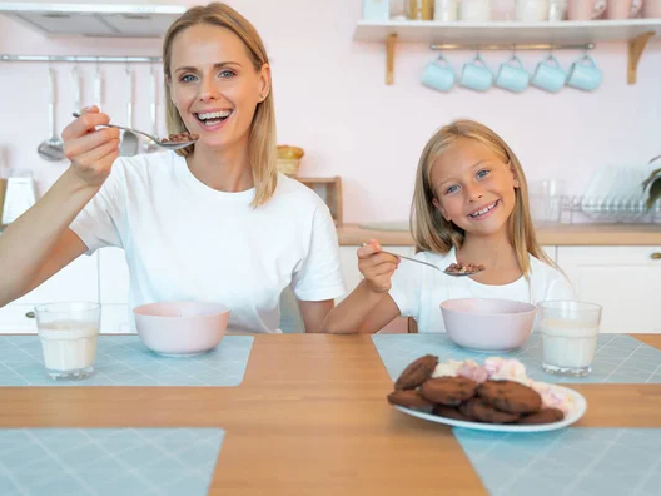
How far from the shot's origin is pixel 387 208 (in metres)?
2.73

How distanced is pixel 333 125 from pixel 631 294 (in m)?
1.29

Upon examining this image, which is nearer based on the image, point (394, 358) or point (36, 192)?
point (394, 358)

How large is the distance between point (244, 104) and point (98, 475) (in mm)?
911

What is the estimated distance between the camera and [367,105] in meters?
2.69

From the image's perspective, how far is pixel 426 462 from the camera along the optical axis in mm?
608

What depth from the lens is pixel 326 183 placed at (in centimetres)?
268

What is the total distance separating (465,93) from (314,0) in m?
0.72

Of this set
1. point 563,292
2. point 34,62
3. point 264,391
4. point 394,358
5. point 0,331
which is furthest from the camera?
point 34,62

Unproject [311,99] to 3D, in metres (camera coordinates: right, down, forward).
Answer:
(-0.08, -0.61, 2.67)

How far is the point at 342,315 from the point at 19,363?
1.93 feet

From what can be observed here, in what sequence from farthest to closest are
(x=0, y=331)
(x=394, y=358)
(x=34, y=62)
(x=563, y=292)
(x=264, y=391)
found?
(x=34, y=62), (x=0, y=331), (x=563, y=292), (x=394, y=358), (x=264, y=391)

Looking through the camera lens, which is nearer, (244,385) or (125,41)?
(244,385)

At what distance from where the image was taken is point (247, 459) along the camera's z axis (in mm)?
607

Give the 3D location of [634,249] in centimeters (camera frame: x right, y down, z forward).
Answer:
(103, 1, 224)

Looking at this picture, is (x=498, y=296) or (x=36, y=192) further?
(x=36, y=192)

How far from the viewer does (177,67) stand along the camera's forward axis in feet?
4.34

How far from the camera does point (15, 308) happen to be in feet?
7.26

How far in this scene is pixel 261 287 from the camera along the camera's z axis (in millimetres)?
1378

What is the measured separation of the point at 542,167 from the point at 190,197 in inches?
71.3

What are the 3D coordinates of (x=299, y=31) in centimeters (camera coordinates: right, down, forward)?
(-12, -88, 264)

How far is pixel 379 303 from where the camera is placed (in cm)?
141

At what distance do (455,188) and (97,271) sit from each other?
1.32 metres
